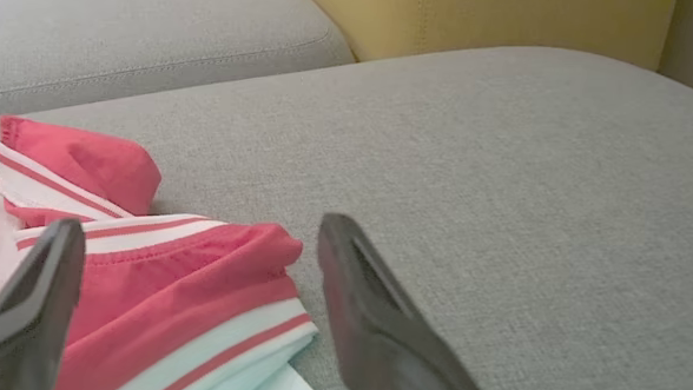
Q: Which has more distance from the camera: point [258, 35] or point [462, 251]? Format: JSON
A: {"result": "point [258, 35]"}
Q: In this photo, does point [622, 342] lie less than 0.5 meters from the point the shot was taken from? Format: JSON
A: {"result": true}
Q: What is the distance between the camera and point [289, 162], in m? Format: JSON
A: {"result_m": 0.337}
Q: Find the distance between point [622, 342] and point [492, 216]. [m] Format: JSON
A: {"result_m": 0.080}
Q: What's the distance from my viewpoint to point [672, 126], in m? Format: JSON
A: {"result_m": 0.400}
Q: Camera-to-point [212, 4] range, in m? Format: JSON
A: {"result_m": 0.738}
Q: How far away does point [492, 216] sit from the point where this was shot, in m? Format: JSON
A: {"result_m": 0.302}
